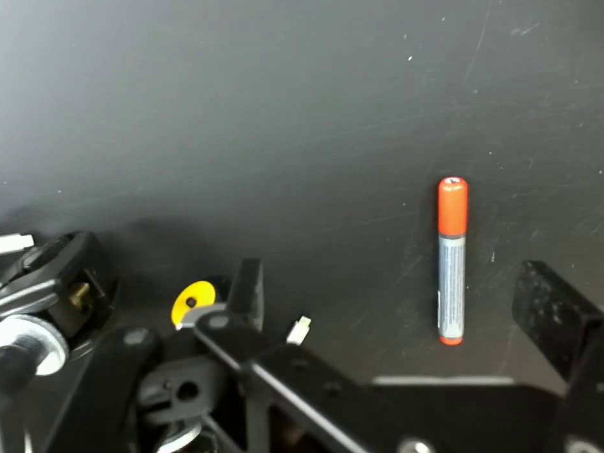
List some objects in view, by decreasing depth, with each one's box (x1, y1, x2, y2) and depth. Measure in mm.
- red marker: [437, 177, 468, 346], 310 mm
- yellow disc: [171, 281, 216, 326], 308 mm

